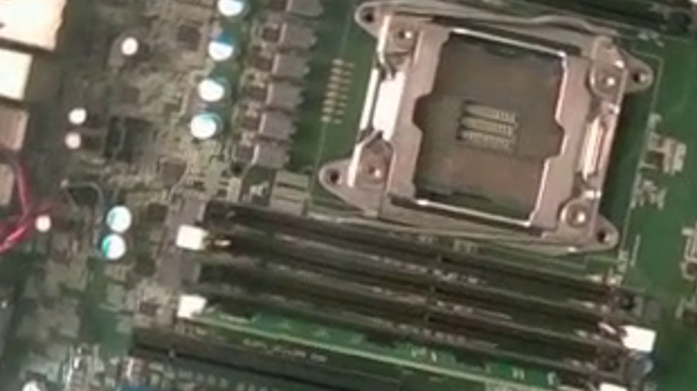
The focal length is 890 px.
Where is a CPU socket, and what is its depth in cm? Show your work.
Position in the image: (491, 113)
Opposite edges: (366, 100), (612, 142)
Size in the image = sqrt((612 - 366)^2 + (142 - 100)^2) = 250 px
Actual size ≈ 8.5 cm
Distance = focal length * actual size / size in the image = 890 * 8.5 / 250 = 30.3 cm
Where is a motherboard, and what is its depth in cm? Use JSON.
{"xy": [426, 135], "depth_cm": 30.2}
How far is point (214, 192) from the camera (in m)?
0.30
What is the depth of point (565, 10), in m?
0.31
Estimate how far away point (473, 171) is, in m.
0.30
